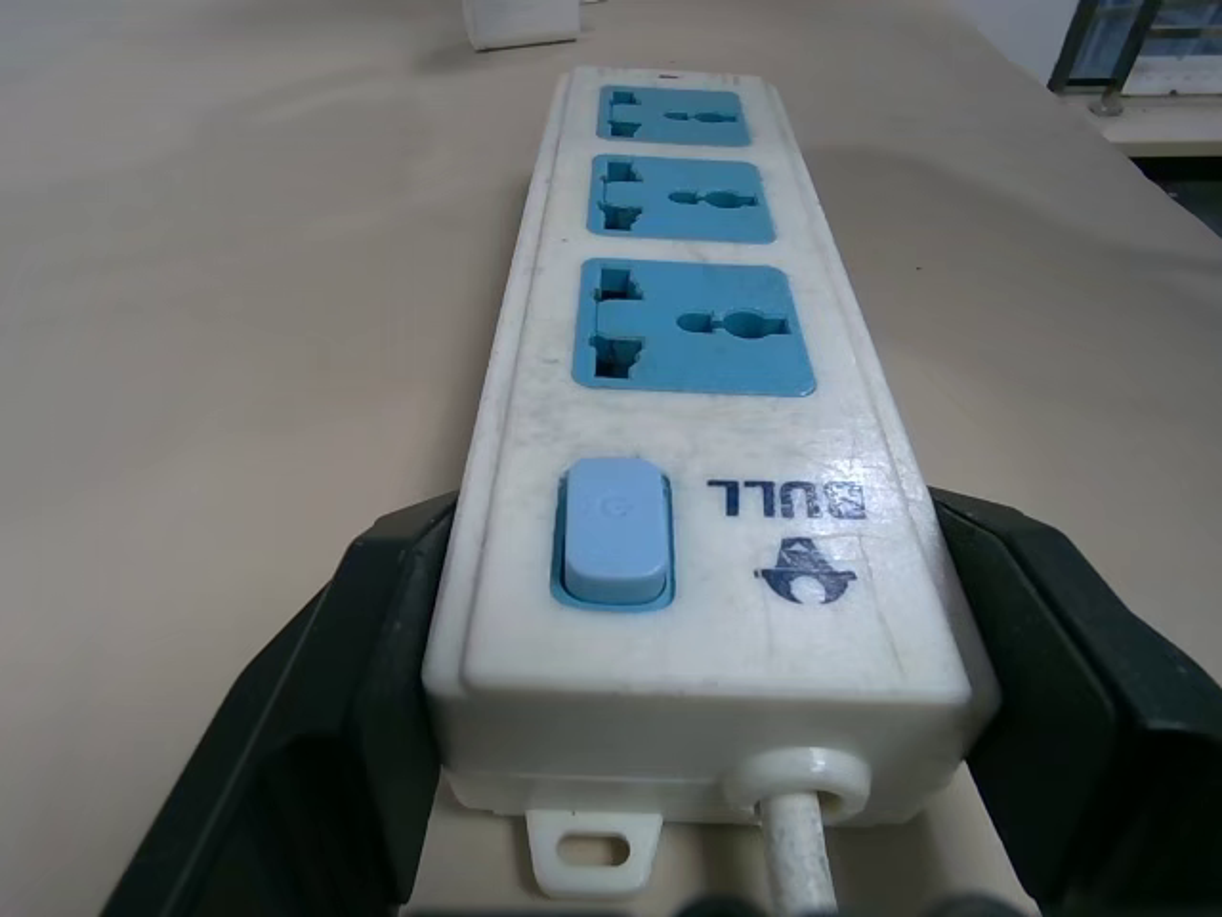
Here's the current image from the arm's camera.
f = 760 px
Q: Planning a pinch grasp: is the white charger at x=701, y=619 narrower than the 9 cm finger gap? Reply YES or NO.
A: YES.
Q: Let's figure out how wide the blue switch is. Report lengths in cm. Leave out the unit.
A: 1.1
